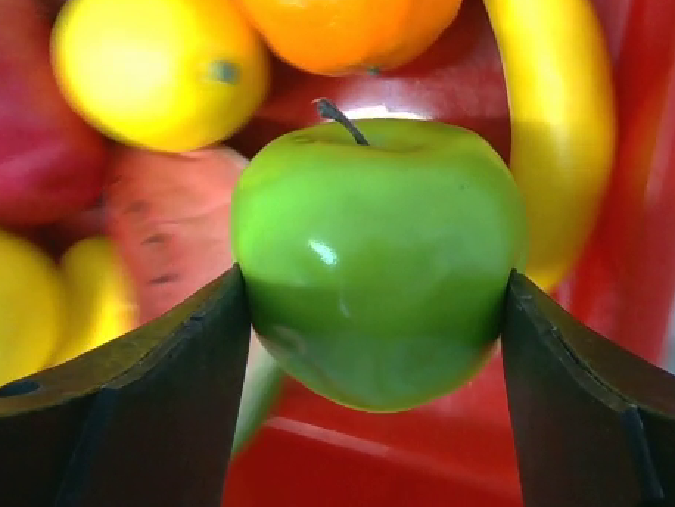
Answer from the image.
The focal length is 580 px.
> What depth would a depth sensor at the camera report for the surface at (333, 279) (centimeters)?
12.4 cm
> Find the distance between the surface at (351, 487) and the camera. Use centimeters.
24.7 cm
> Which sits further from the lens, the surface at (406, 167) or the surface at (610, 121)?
the surface at (610, 121)
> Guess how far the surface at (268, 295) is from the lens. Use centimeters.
13.4 cm
